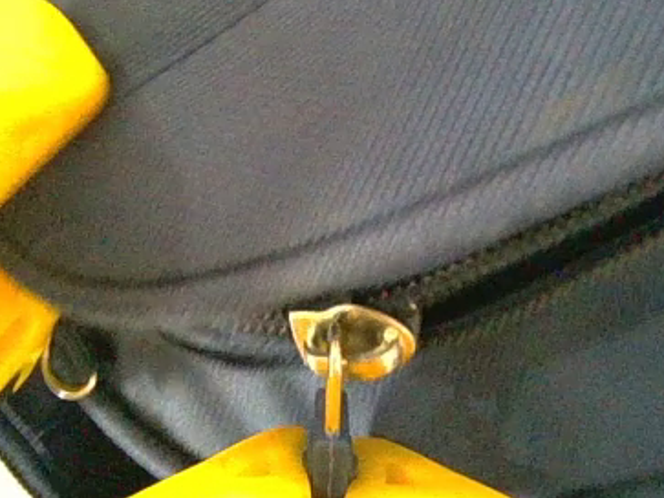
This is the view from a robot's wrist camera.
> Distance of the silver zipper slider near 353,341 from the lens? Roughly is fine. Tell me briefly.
That's 8 cm.
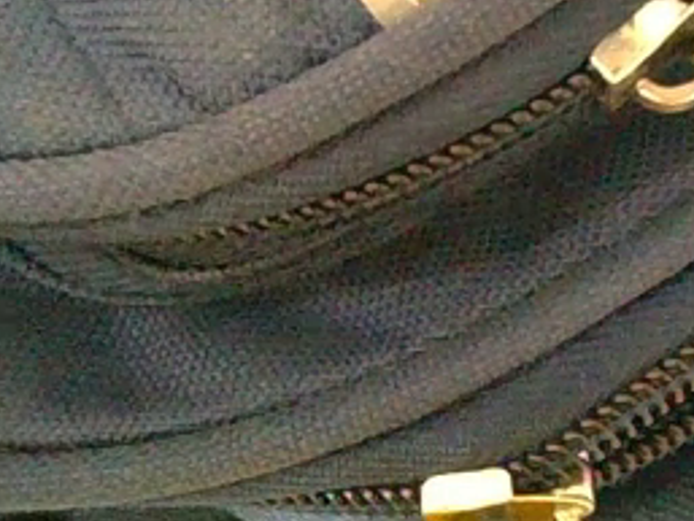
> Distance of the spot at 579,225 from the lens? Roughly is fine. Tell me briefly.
That's 8 cm.
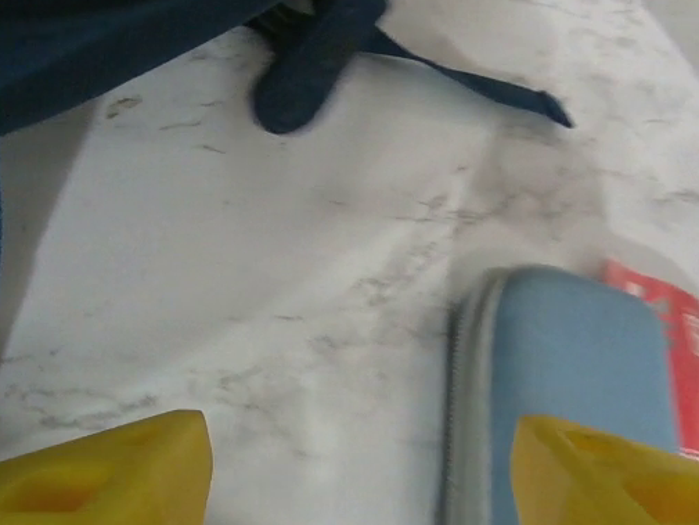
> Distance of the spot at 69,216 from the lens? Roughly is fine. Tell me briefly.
That's 17 cm.
